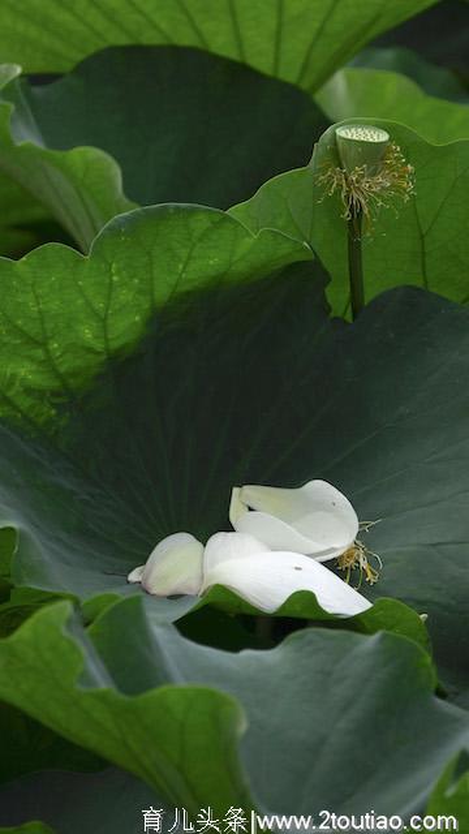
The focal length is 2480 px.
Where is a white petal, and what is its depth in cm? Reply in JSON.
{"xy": [285, 581], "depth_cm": 149.6}
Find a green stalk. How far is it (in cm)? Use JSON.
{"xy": [356, 263], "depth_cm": 169.4}
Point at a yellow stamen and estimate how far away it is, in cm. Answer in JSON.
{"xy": [370, 185], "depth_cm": 164.5}
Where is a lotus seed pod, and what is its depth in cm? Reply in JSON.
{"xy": [361, 147], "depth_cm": 162.7}
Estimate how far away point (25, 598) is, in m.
1.504
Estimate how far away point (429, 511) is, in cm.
158.8
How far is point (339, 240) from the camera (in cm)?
170.2
